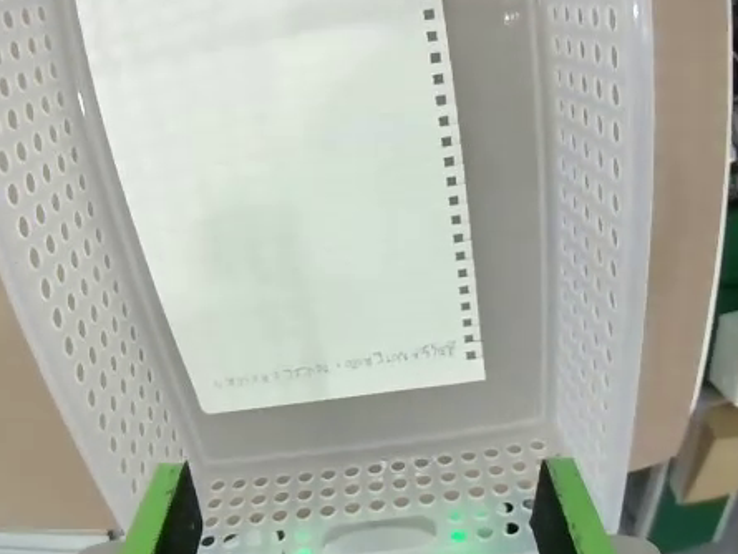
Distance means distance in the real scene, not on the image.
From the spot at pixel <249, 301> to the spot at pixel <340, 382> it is 2.4 inches.
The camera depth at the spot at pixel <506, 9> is 8.5 inches.
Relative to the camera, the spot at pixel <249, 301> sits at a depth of 10.5 inches.
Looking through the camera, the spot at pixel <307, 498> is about 11.6 inches away.
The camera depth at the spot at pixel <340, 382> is 11.4 inches.
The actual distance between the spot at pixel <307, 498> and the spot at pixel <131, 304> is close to 5.2 inches.
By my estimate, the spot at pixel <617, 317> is 8.0 inches from the camera.
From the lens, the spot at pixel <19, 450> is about 12.0 inches away.
